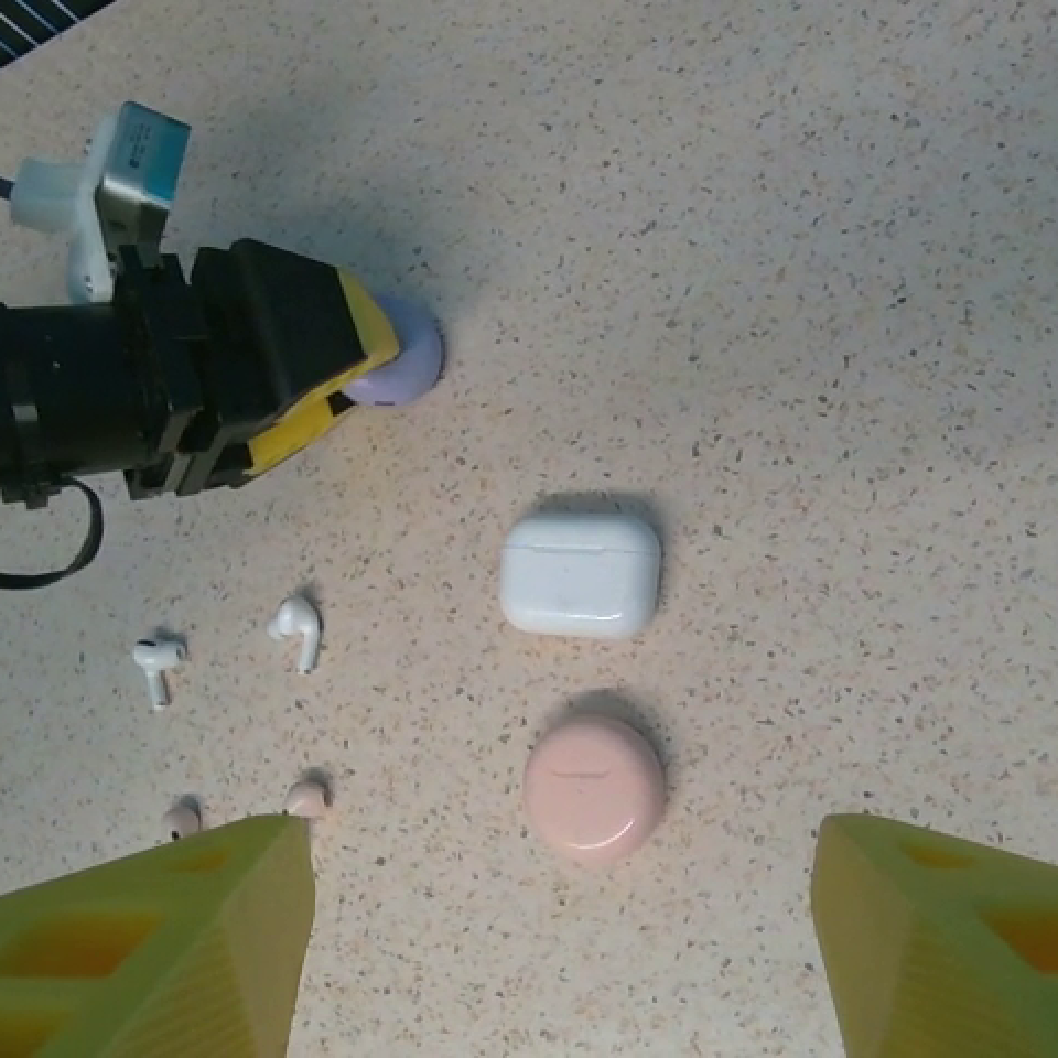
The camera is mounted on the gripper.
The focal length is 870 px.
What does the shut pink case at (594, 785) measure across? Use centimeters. 4.8
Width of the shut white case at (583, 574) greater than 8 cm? nope
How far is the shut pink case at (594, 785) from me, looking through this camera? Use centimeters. 28.7
